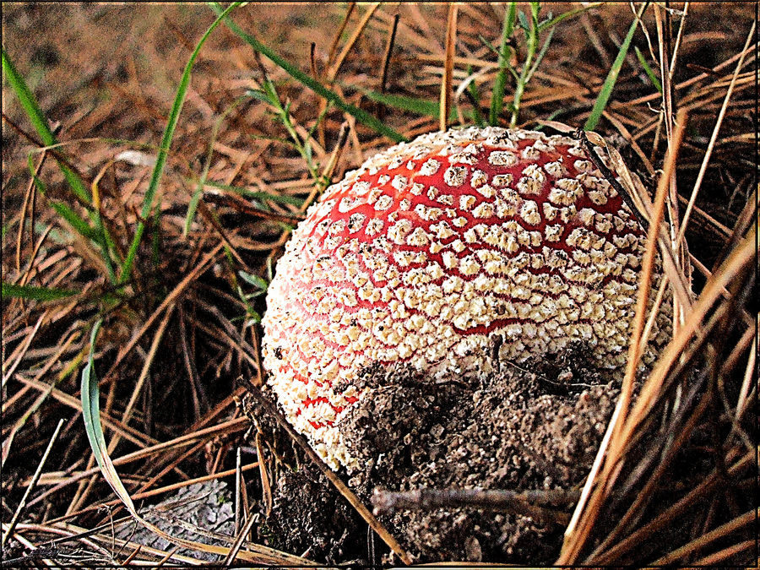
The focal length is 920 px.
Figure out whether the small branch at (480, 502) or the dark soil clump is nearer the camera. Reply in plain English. The small branch is nearer.
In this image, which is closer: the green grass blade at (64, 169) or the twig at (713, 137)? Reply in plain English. That would be the twig.
